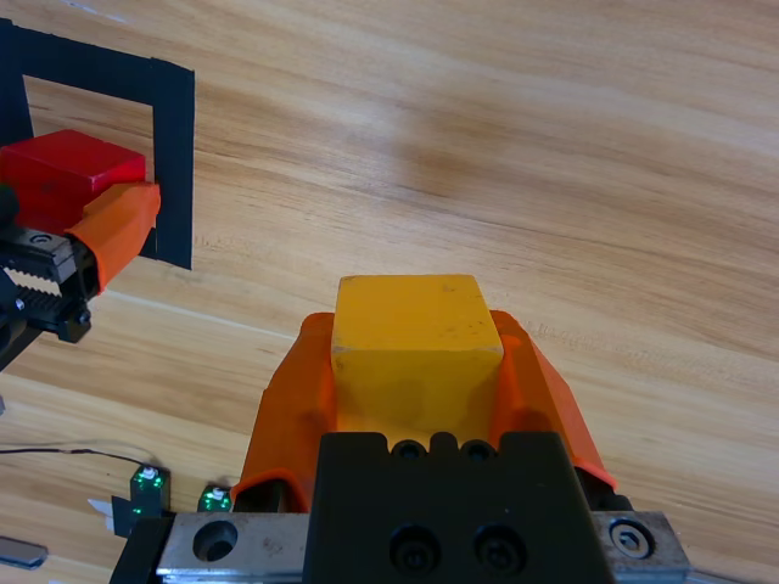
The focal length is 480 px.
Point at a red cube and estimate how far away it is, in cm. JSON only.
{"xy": [57, 170], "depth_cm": 20.0}
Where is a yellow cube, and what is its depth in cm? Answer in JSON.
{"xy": [418, 349], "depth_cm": 11.8}
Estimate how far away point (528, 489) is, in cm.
7.3
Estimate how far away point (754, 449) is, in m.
0.280
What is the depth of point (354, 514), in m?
0.069
